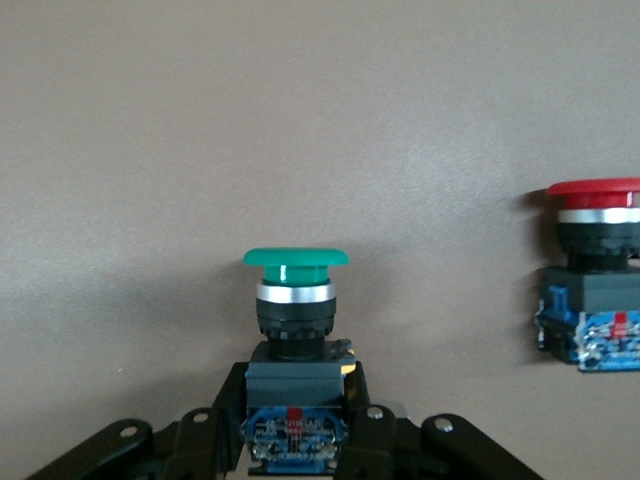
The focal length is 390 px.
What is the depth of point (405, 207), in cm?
17.8
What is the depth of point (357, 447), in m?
0.10
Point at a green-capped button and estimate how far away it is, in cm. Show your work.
Position in the image: (290, 267)
Edge pixels: (296, 248), (296, 286)
Apparent span = 286 − 248 = 38 px
Physical span ≈ 1.3 cm
Depth = focal length × physical span ÷ apparent span = 390 × 1.3 ÷ 38 = 13.3 cm
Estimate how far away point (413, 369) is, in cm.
17.8
